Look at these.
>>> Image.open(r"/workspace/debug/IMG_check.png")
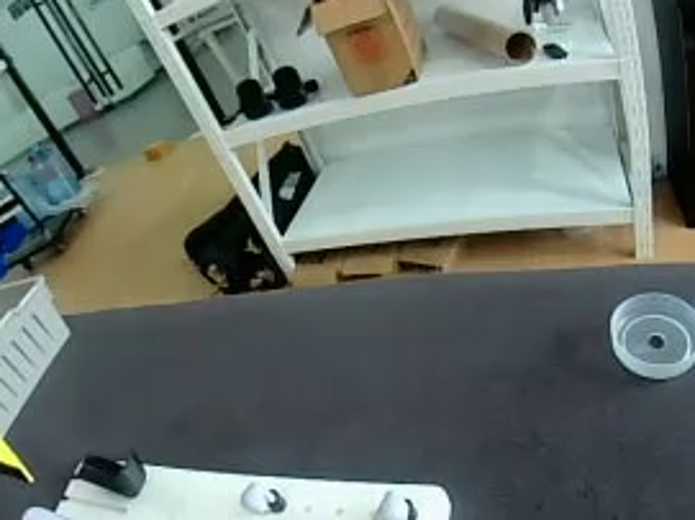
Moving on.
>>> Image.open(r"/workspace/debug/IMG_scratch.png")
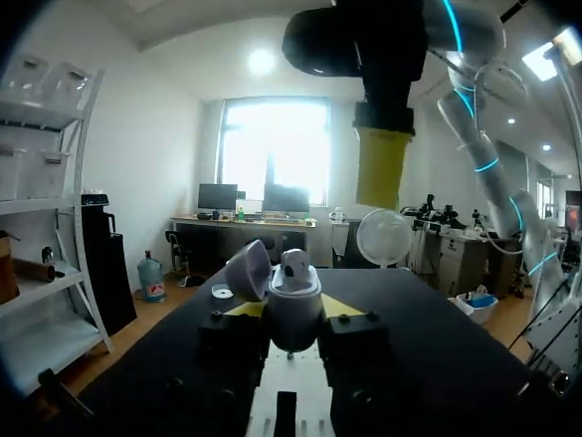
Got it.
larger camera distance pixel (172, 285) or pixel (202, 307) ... Pixel (172, 285)
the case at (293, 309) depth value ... 9 centimetres
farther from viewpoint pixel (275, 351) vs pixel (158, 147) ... Pixel (158, 147)
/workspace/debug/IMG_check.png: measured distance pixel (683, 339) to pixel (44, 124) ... 442 centimetres
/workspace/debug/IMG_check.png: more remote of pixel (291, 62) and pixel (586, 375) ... Pixel (291, 62)
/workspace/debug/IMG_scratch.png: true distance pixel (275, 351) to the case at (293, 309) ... 26 centimetres
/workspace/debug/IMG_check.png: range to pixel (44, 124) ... 371 centimetres
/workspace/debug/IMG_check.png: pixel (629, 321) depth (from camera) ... 32 centimetres
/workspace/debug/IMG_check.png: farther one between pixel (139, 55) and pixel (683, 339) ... Pixel (139, 55)
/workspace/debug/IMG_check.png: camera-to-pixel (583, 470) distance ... 25 centimetres
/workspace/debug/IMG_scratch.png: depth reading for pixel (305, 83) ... 229 centimetres
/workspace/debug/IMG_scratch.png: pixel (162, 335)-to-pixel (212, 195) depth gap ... 235 centimetres
